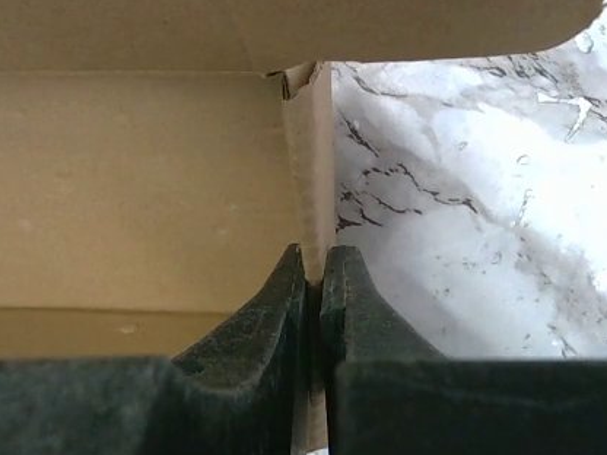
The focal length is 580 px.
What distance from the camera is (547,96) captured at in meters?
0.17

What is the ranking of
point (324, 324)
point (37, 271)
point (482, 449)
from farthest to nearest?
point (37, 271), point (324, 324), point (482, 449)

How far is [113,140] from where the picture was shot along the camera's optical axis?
16.6cm

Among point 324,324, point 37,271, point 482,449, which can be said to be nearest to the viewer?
point 482,449

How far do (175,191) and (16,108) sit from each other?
1.94 inches

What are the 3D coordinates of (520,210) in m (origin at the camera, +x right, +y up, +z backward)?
(0.066, 0.005, -0.171)

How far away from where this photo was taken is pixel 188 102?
158 mm

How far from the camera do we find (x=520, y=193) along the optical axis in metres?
0.17

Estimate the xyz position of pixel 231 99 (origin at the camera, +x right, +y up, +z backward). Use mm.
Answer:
(-19, 35, -156)

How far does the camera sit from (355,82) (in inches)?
7.14

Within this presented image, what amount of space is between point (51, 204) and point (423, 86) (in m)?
0.12

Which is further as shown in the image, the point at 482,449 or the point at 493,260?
the point at 493,260

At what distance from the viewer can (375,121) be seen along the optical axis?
18.0 centimetres

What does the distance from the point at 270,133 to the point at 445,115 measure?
0.185 feet

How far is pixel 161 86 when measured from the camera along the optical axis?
0.16 metres

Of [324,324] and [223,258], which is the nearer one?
[324,324]

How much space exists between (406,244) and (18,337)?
12.5cm

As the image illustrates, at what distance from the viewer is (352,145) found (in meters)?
0.18

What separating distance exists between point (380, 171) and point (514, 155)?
42 millimetres

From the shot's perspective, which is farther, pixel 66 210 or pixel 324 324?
pixel 66 210

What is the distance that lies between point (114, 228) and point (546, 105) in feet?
0.44

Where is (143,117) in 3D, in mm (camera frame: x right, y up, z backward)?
(-44, 31, -162)

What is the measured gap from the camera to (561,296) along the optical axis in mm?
169
